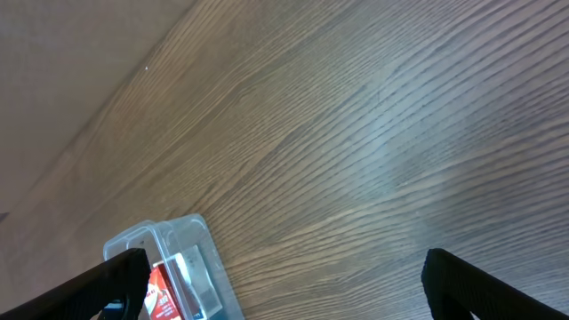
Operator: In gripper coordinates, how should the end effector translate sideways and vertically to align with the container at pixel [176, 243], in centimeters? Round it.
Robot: 15 cm to the left and 20 cm down.
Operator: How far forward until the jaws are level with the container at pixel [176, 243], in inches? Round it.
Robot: 10 in.
